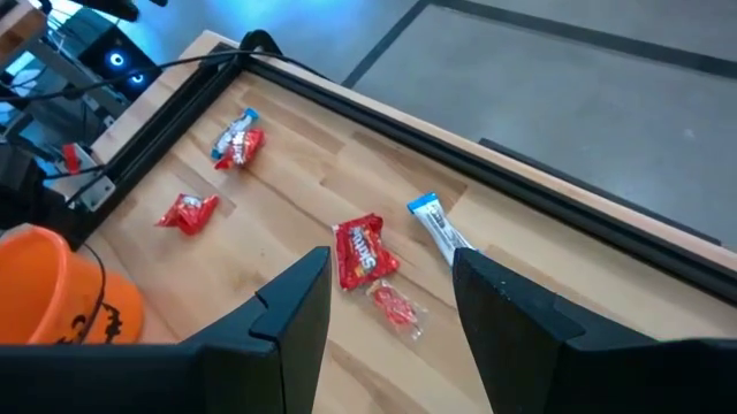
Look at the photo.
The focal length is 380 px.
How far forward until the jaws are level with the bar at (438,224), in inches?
around 10.0 inches
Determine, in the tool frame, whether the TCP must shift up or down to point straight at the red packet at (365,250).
down
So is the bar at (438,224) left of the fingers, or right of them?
right
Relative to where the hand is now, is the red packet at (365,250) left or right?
left
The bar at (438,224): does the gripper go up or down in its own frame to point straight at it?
down
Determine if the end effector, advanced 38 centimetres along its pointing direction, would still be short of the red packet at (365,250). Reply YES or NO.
NO
